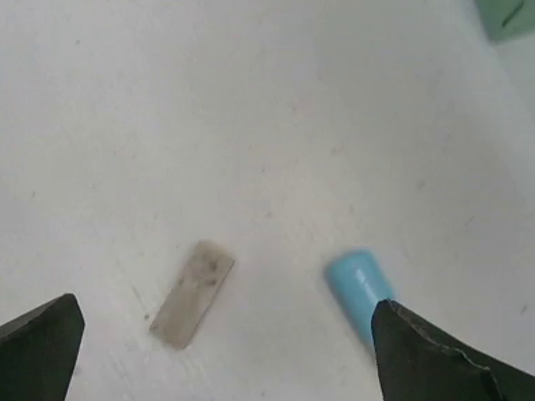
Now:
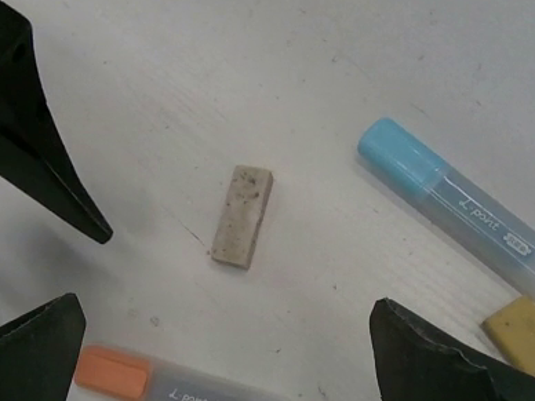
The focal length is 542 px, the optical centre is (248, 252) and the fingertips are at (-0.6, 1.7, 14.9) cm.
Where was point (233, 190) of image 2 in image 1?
[191, 268]
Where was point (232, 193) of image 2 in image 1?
[188, 270]
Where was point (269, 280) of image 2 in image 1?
[201, 367]
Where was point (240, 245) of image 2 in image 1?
[182, 329]
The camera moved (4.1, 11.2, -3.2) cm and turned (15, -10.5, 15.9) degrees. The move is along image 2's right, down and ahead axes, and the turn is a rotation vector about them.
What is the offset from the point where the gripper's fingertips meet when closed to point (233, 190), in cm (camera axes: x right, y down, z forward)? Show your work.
Match in image 1: (191, 268)
Lens distortion: small
With the camera's turn undone = (191, 268) rotated by (-15, 10.5, -15.9) degrees = (317, 415)
Parallax in y = 415 − 190 = 225 px
Pixels from centre = 415 − 252 = 163 px
Depth = (focal length × move down − pixels from centre × move ahead) / parallax = (542 × 11.2 − 163 × (-3.2)) / 225 = (6070.4 − (-521.6)) / 225 = 6592 / 225 = 29.3 cm
Right of the camera = (x − centre x) × depth / focal length = (233 − 248) × 29.3 / 542 = -0.8 cm
Down from the camera = (y − centre y) × depth / focal length = (190 − 252) × 29.3 / 542 = -3.4 cm
Offset = (right, down, depth) − fingertips = (-0.8, -3.4, 29.3) − (-0.6, 1.7, 14.9) = (-0.2, -5.1, 14.4) cm
Would closing now pinch that exact spot? no
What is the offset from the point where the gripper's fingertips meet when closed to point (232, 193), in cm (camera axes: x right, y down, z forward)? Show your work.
Match in image 1: (188, 270)
Lens distortion: small
With the camera's turn undone = (188, 270) rotated by (-15, 10.5, -15.9) degrees = (314, 418)
Parallax in y = 418 − 193 = 225 px
Pixels from centre = 418 − 252 = 166 px
Depth = (focal length × move down − pixels from centre × move ahead) / parallax = (542 × 11.2 − 166 × (-3.2)) / 225 = (6070.4 − (-531.2)) / 225 = 6601.6 / 225 = 29.3 cm
Right of the camera = (x − centre x) × depth / focal length = (232 − 248) × 29.3 / 542 = -0.9 cm
Down from the camera = (y − centre y) × depth / focal length = (193 − 252) × 29.3 / 542 = -3.2 cm
Offset = (right, down, depth) − fingertips = (-0.9, -3.2, 29.3) − (-0.6, 1.7, 14.9) = (-0.3, -4.9, 14.4) cm
Would closing now pinch that exact spot? no
